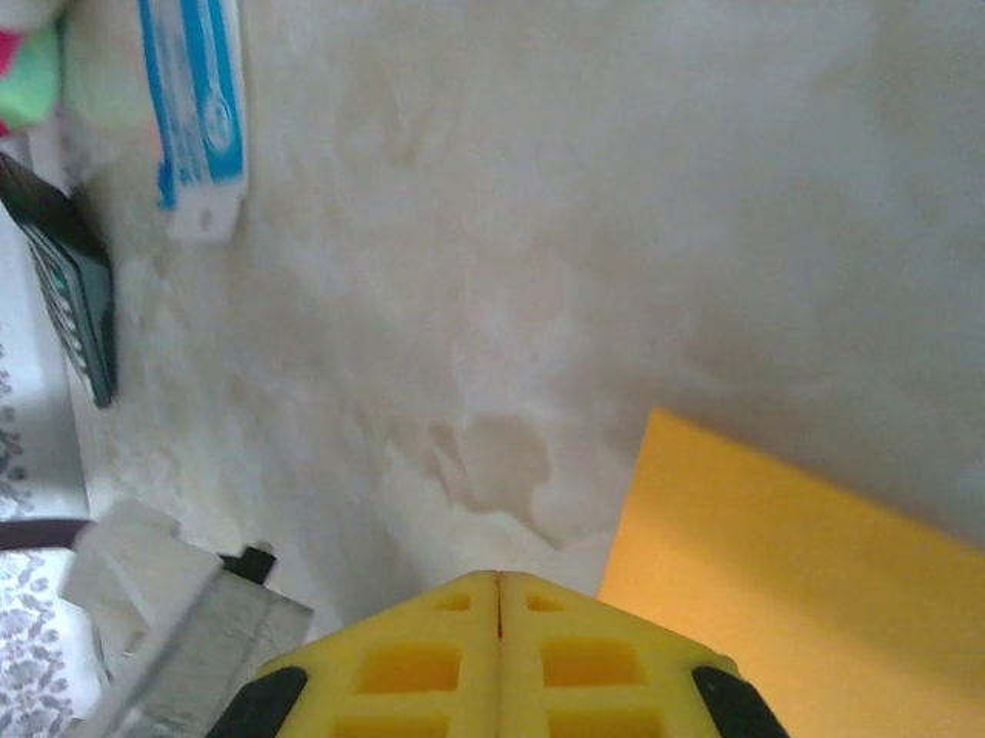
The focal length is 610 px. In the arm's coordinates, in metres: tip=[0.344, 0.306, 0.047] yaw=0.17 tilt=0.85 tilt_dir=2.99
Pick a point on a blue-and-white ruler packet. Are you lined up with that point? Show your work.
Blue-and-white ruler packet: at (193, 49)
Spot straight below the gripper: (623, 534)
Gap right in the picture: about -0.178 m
Gap up in the picture: about 0.122 m
Picture right, in the arm's axes = (cos(yaw), sin(yaw)) = (cos(0.17), sin(0.17)) = (0.986, 0.169)
Picture up, in the arm's axes = (-sin(yaw), cos(yaw)) = (-0.169, 0.986)
Move = gap right * picture right + gap up * picture up = -0.178 * (0.986, 0.169) + 0.122 * (-0.169, 0.986) = (-0.196, 0.090) m
Target = tip + move = (0.344, 0.306) + (-0.196, 0.090) = (0.148, 0.396) m
Length of the move = sqrt((-0.196)^2 + 0.090^2) = 0.216 m
Lined up (within 0.02 m)? 0.216 >= 0.02, so no
